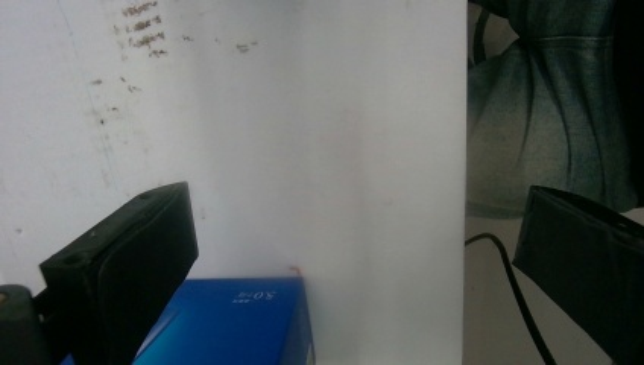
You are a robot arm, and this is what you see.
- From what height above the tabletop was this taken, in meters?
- It's 0.259 m up.
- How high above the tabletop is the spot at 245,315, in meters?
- Its height is 0.055 m.
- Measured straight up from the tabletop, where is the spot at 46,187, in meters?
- It's 0.000 m up.
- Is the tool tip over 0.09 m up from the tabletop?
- Yep.
